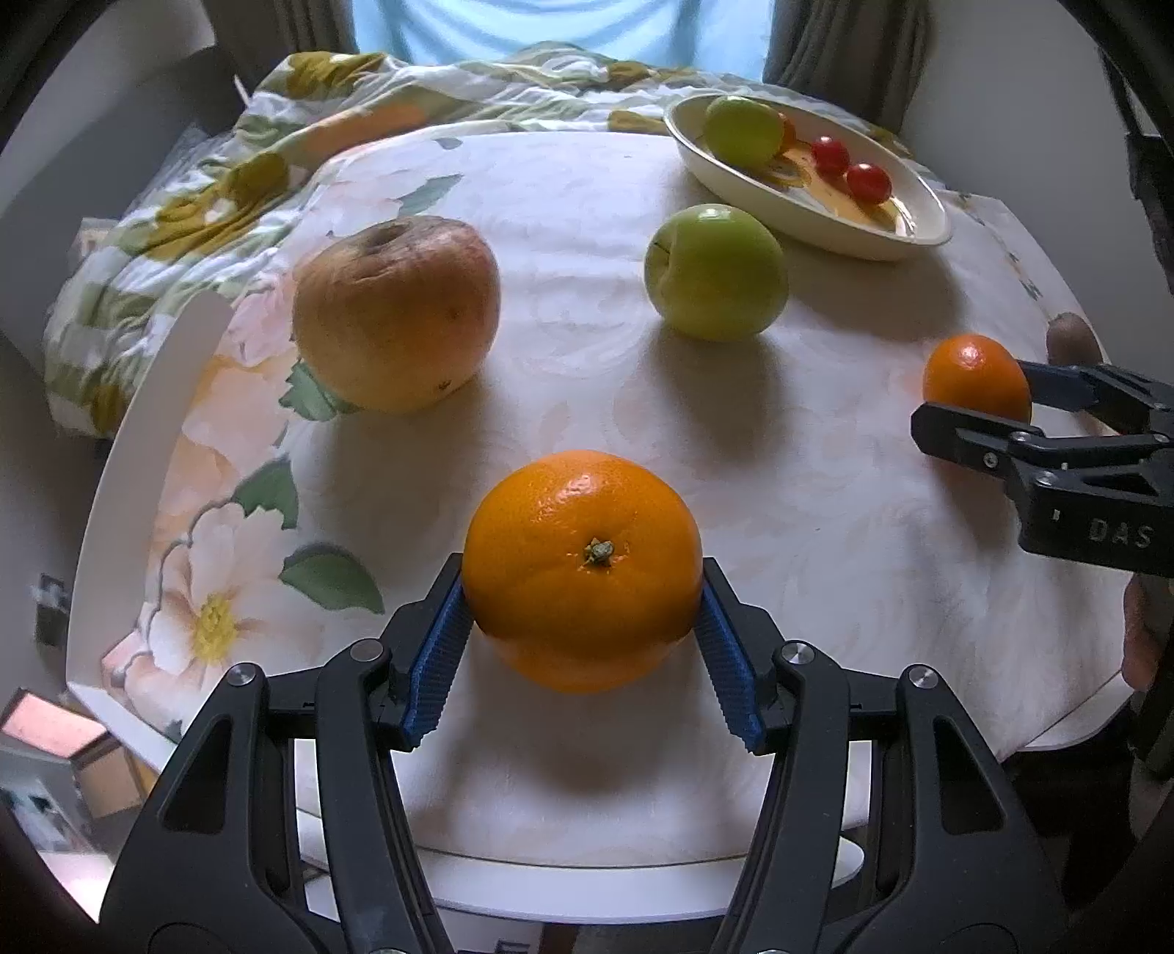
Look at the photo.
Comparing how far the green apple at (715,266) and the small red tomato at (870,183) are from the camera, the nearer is the green apple.
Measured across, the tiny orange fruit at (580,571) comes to 53mm.
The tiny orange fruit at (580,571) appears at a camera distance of 84mm.
